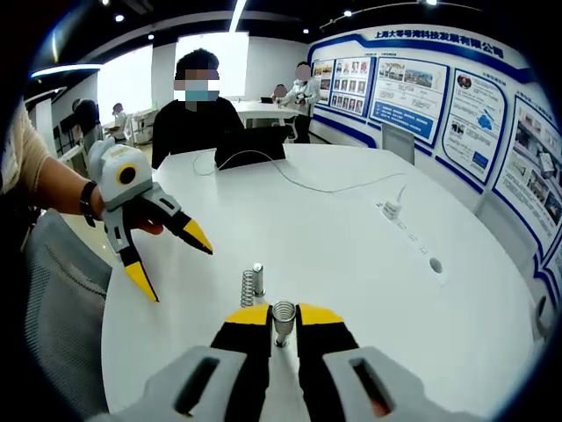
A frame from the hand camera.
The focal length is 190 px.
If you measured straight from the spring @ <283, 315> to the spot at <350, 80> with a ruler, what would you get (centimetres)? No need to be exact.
350 centimetres

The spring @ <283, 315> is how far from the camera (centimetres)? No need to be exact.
11 centimetres

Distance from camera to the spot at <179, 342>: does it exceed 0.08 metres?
Yes

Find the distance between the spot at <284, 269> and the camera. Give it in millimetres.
264 millimetres

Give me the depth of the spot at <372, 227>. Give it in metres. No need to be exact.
0.36 metres

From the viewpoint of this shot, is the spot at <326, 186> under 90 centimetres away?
Yes

